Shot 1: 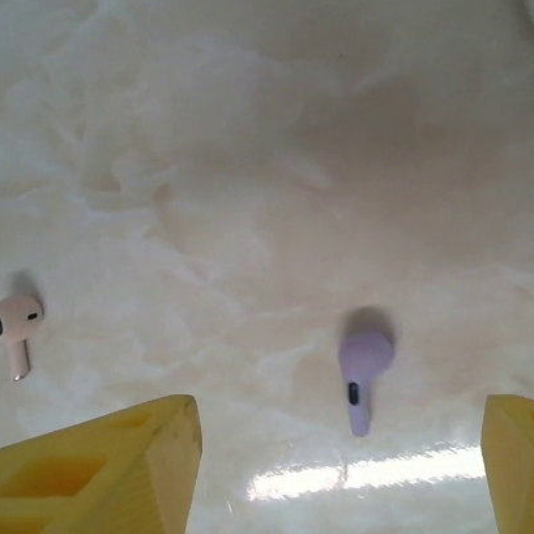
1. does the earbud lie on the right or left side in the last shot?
left
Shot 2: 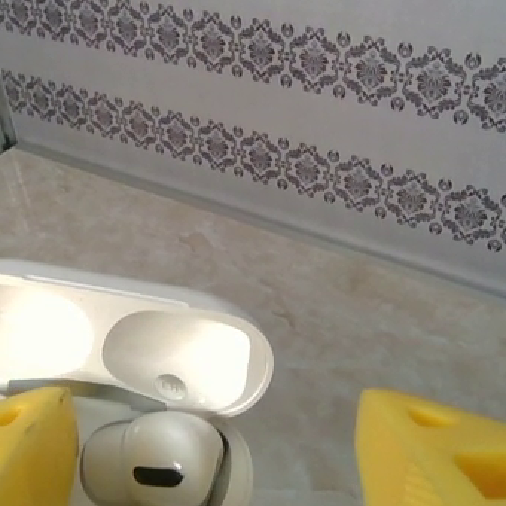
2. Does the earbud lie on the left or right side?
left
